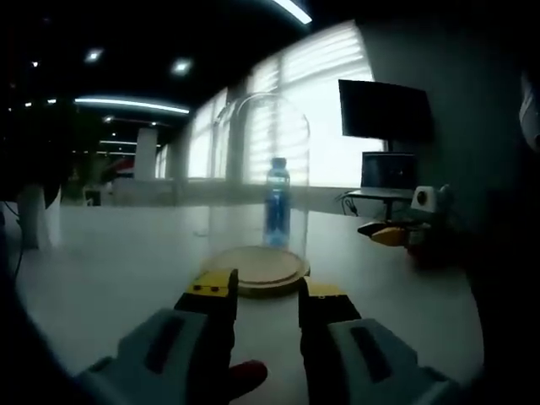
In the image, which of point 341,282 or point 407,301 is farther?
point 341,282

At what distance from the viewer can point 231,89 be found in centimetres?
295.7

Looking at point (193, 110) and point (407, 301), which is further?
point (193, 110)

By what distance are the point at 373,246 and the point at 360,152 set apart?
1131 mm

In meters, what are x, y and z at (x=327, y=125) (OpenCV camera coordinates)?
(0.505, -0.655, 1.538)

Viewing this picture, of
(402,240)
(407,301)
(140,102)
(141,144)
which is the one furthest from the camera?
(141,144)

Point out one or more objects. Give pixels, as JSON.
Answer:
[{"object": "bottle", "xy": [277, 202]}]

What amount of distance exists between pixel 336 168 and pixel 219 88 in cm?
332.0

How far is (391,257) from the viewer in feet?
1.020

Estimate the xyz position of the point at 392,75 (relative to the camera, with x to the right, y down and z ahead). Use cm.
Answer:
(99.3, -100.0, 98.9)

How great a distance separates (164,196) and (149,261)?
845mm

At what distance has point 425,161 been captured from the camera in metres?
0.864

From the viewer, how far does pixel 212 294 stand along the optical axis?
0.275 ft

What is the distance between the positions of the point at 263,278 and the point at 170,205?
3.285 ft

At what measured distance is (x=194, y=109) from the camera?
4.062 meters

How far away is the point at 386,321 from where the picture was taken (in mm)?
131

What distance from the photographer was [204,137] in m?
3.711

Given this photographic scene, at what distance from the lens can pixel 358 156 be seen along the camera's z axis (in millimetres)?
1334
